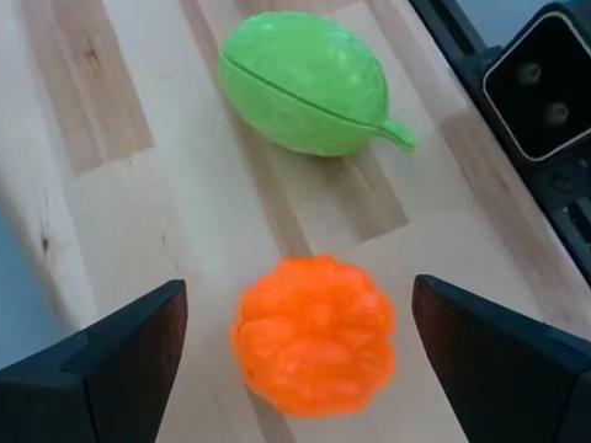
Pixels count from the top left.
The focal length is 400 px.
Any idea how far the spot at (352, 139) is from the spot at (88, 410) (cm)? 12.0 centimetres
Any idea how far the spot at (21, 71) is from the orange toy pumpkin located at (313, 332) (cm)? 18.0 centimetres
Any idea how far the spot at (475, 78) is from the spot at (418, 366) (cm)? 13.0 centimetres
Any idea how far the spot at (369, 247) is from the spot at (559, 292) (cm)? 7.7 centimetres
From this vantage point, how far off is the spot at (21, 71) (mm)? 178 millimetres
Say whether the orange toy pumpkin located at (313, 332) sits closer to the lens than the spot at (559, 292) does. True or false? true
